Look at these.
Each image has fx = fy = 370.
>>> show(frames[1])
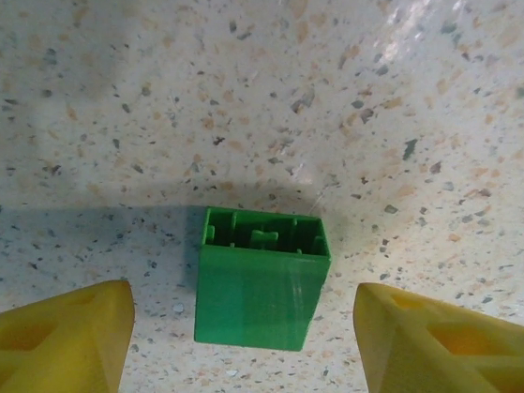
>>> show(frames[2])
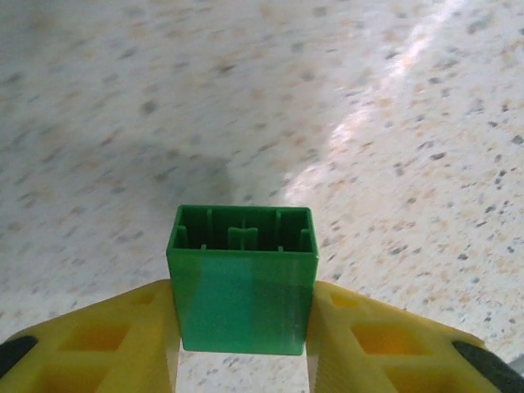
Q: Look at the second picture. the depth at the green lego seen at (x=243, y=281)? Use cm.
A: 8.3 cm
